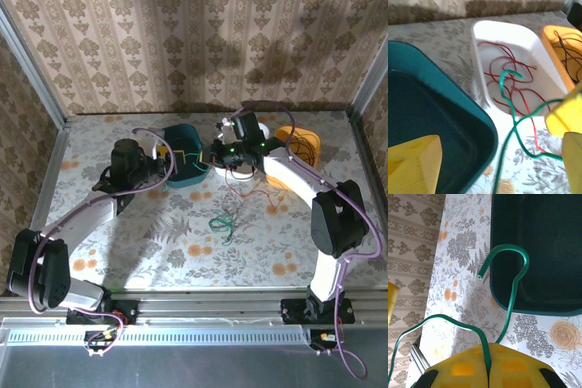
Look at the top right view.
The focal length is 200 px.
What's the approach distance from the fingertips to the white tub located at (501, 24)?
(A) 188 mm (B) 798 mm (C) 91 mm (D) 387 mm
(D)
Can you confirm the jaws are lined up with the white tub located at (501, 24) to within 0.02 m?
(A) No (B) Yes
(A)
